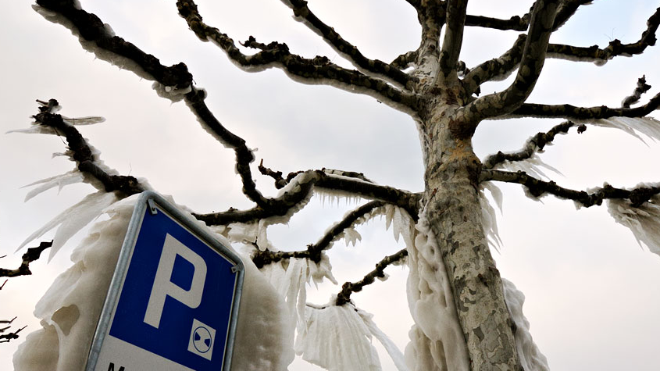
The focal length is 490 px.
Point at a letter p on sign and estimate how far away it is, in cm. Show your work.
Pixel: (170, 286)
Endpoints: (155, 327), (188, 247)
Size in pixels = √((188 - 155)² + (327 - 247)²) = 87 px
Real size ≈ 27.8 cm
Depth = focal length · real size / size in pixels = 490 · 27.8 / 87 = 156.6 cm
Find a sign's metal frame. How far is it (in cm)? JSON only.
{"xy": [108, 312], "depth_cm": 129.0}
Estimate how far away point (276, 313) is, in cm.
194.8
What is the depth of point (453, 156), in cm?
221.2
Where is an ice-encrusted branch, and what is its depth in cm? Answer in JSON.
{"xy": [658, 100], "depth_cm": 259.7}
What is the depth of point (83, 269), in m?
1.43
